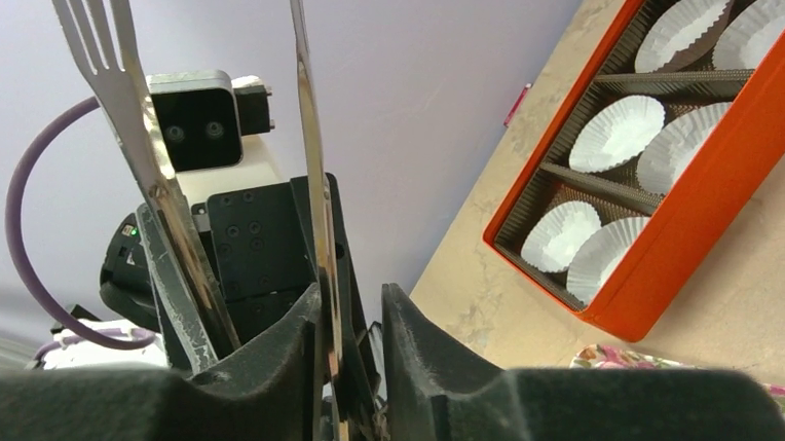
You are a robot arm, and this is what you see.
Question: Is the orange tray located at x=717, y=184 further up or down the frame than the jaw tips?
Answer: up

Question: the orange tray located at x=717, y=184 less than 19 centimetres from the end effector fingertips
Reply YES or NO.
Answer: NO

